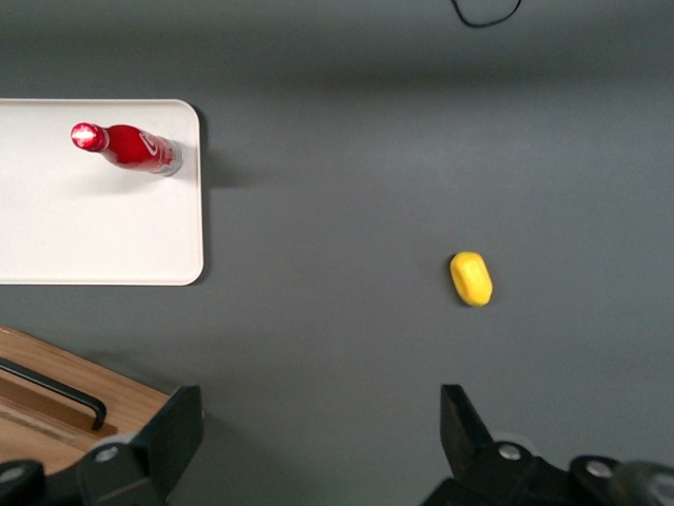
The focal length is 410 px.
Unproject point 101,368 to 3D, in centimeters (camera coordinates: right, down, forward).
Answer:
(-36.6, 17.5, 61.3)

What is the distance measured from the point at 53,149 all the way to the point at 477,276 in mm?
637

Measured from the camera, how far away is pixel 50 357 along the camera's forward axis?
0.587 m

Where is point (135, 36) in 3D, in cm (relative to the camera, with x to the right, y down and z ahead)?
(-29.3, -30.8, 56.9)

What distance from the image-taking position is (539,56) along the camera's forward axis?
57.8 centimetres

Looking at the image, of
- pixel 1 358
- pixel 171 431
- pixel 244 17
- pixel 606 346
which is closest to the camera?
pixel 171 431

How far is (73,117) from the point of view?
58.0 cm

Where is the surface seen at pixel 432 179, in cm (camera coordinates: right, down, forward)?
(13.2, -10.8, 59.5)

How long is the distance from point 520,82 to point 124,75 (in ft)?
1.866

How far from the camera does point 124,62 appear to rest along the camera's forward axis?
0.573m

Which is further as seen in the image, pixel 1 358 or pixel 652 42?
pixel 652 42

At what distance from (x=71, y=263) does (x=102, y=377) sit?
17.8 cm

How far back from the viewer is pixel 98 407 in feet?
1.619

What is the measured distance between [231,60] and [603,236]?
1.992ft

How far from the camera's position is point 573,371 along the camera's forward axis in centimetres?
62.9

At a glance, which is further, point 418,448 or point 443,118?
point 418,448

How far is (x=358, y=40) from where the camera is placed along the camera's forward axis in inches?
22.54

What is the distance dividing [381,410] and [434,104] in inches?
18.42

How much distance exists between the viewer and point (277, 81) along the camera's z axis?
1.895 ft

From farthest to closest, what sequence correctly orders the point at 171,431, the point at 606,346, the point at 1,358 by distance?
the point at 606,346 → the point at 1,358 → the point at 171,431

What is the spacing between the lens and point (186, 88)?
1.895ft

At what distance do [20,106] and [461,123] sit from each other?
2.089ft

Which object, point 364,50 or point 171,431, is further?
point 364,50
